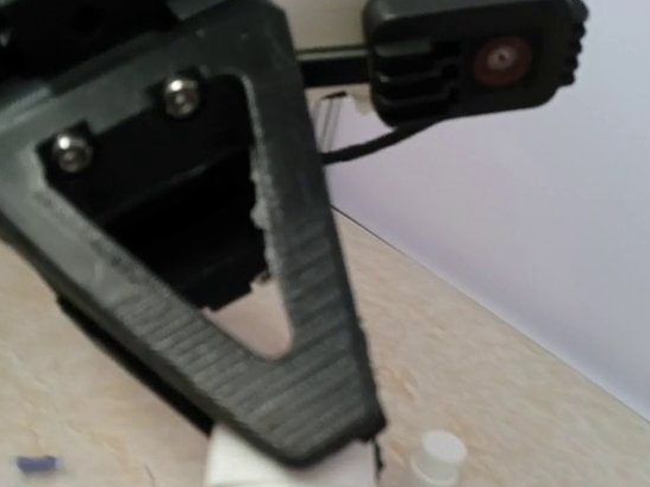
Measured horizontally, which side edge of the photo is a shorter distance from the white cap @ (442, 454): left or right?
=> right
Suppose two grippers wait at opposite side edges of the image. Which one, right or left, has the longer reach to the white cap @ (442, 454)?
=> left
